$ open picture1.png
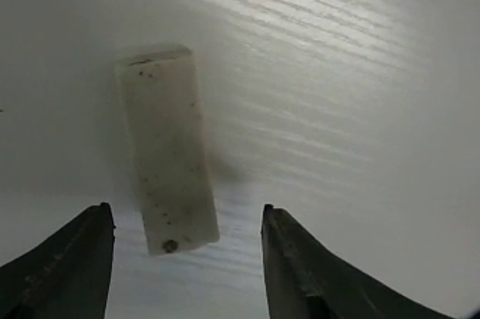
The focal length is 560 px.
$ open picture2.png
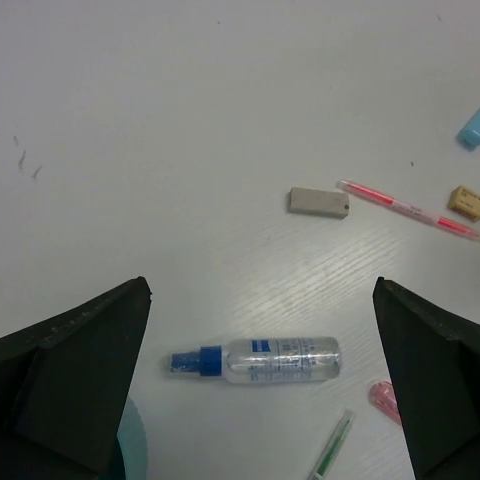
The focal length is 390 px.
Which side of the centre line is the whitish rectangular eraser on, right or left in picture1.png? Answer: Left.
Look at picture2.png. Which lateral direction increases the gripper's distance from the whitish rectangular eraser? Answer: Left.
